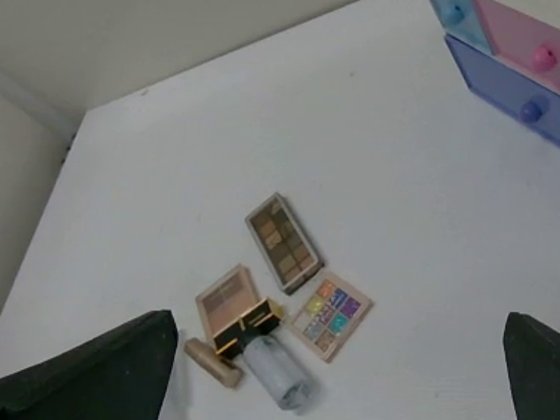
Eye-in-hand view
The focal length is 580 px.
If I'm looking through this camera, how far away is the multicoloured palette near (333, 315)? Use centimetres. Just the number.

54.7

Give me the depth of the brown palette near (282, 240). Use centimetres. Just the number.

64.0

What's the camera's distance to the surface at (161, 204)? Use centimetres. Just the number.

82.1

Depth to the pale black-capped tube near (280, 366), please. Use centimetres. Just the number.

50.8

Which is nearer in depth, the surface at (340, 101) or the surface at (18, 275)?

surface at (340, 101)

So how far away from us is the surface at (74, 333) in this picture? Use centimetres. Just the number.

77.7

